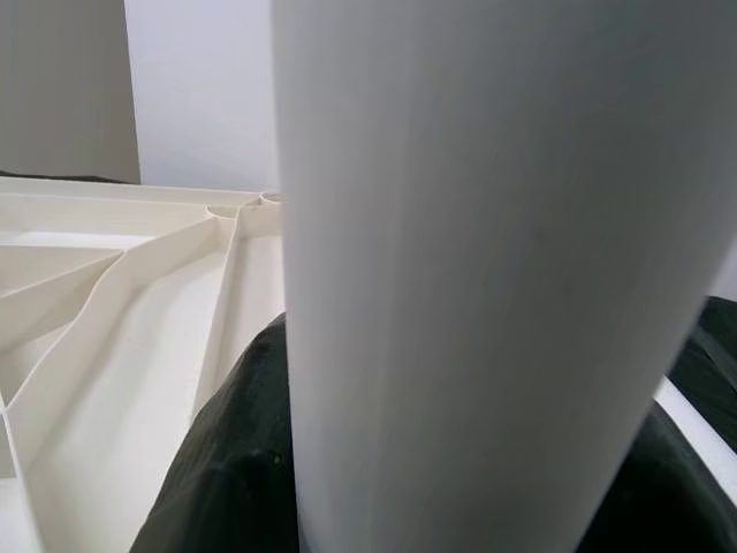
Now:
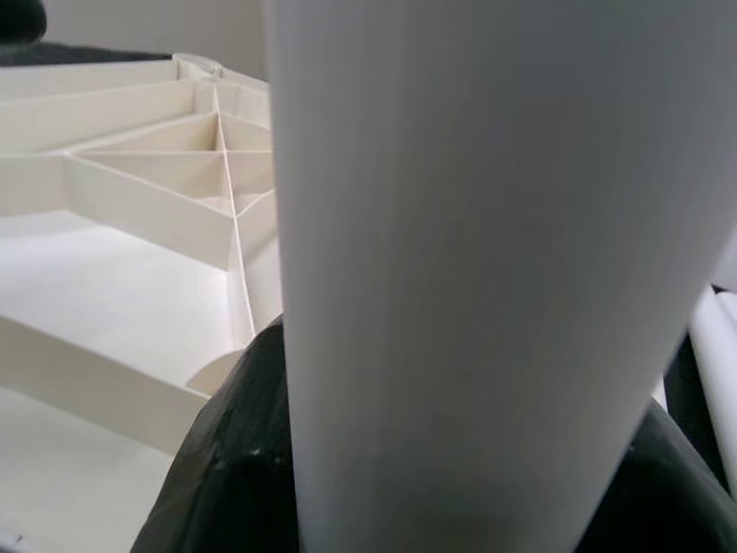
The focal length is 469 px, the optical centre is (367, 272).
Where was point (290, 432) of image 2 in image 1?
on the gripper
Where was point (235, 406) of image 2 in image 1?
on the gripper
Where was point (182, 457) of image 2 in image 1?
on the gripper
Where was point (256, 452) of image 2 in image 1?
on the gripper
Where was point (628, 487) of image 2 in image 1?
on the gripper
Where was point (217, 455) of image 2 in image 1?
on the gripper
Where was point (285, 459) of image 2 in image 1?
on the gripper
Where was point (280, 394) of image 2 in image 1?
on the gripper
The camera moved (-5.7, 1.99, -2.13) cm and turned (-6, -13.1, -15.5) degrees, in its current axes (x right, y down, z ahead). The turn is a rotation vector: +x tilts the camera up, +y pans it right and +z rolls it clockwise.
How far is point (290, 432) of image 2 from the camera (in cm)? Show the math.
In image 1: it moves with the camera, so can't triangulate
Estimated depth ≈ 5.8 cm
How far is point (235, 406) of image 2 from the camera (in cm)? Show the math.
In image 1: it moves with the camera, so can't triangulate
Estimated depth ≈ 6.1 cm
